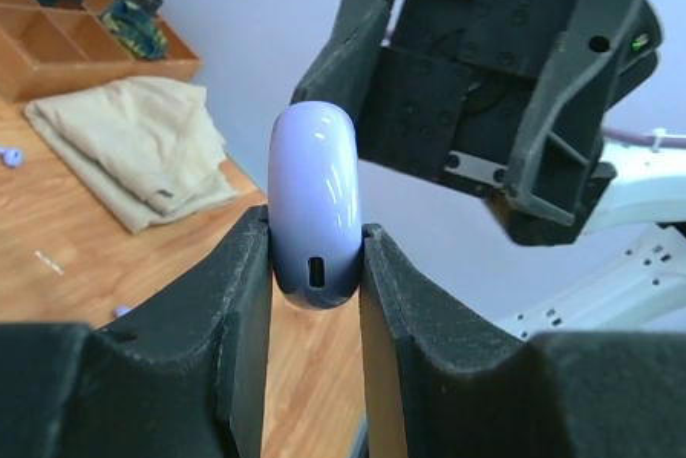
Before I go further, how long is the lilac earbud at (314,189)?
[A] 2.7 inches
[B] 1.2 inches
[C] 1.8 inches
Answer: [C] 1.8 inches
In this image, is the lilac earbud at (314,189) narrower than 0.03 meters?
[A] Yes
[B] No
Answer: [A] Yes
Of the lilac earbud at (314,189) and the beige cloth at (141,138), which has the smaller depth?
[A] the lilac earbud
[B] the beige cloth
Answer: [A] the lilac earbud
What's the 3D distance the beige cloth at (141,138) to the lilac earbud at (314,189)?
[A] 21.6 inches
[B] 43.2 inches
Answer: [A] 21.6 inches
